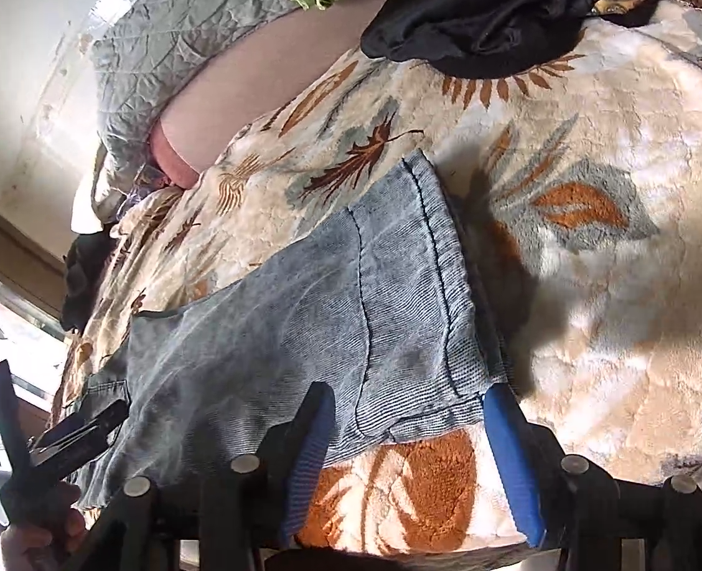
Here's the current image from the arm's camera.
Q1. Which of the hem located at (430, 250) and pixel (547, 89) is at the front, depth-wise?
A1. hem located at (430, 250)

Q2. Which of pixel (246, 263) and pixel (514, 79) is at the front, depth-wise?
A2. pixel (514, 79)

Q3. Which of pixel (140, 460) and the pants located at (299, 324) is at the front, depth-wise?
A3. pants located at (299, 324)

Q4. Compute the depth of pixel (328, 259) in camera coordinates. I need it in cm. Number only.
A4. 26.2

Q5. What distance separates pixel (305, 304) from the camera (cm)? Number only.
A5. 24.8

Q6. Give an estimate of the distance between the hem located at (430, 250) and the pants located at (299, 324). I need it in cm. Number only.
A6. 10.1

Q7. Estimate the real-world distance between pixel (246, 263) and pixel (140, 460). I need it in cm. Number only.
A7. 22.4

